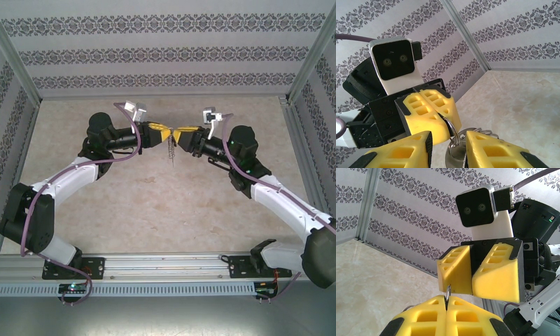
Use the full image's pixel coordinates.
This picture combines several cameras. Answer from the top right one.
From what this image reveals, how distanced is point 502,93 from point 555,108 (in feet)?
0.722

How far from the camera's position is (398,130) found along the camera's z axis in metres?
0.171

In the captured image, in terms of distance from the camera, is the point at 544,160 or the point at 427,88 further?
the point at 544,160

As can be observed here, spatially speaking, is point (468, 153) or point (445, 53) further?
point (445, 53)

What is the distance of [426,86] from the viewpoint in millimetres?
171

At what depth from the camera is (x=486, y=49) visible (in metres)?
0.789

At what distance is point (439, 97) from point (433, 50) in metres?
0.642

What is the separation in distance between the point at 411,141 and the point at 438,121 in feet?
0.127

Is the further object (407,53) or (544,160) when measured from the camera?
(544,160)

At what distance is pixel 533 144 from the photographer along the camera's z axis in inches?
14.39

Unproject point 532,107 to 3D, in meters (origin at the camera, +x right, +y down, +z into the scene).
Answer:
(0.282, 0.073, 0.456)

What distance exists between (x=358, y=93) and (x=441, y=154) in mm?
425

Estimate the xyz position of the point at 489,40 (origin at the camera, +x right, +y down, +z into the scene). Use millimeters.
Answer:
(218, -235, 723)

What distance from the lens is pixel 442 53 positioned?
773mm

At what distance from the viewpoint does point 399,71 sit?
0.165 meters

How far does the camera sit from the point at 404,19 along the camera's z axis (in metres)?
0.670

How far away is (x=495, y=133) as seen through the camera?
0.468m
